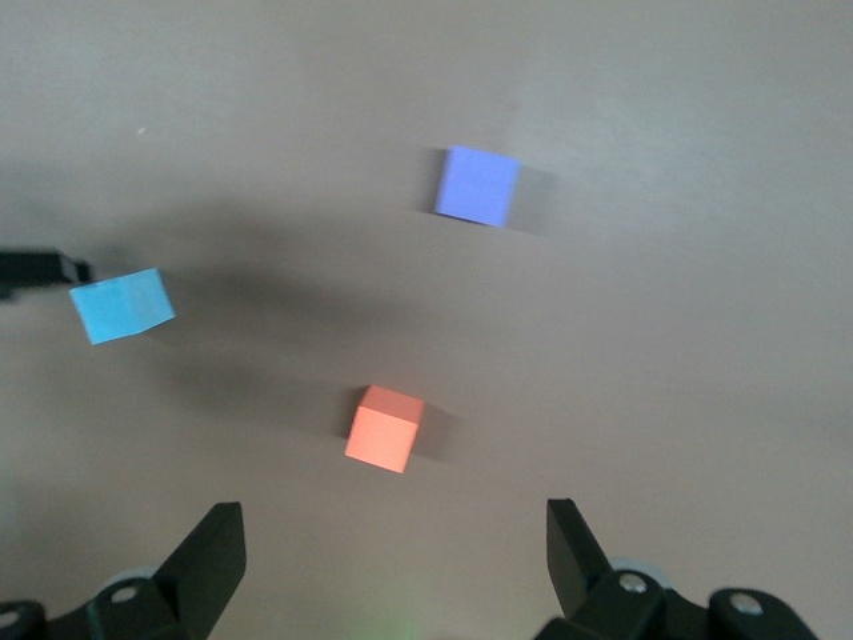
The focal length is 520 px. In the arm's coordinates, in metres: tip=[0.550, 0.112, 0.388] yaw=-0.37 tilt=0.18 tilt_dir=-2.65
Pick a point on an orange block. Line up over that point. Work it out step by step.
Orange block: pixel (387, 423)
Going straight down, the gripper lands at: (459, 285)
Offset right in the image ≈ -0.070 m
Offset up in the image ≈ -0.130 m
Image right, in the arm's axes = (cos(yaw), sin(yaw)) = (cos(-0.37), sin(-0.37)) = (0.932, -0.362)
Image up, in the arm's axes = (-sin(yaw), cos(yaw)) = (0.362, 0.932)
Move = offset right × image right + offset up × image up = -0.070 × (0.932, -0.362) + (-0.130) × (0.362, 0.932) = (-0.112, -0.096) m
Target = tip + move = (0.550, 0.112) + (-0.112, -0.096) = (0.438, 0.016) m
Distance to move = √((-0.112)² + (-0.096)²) = 0.148 m
Lined up before the move (within 0.02 m)? 0.148 ≥ 0.02, so no
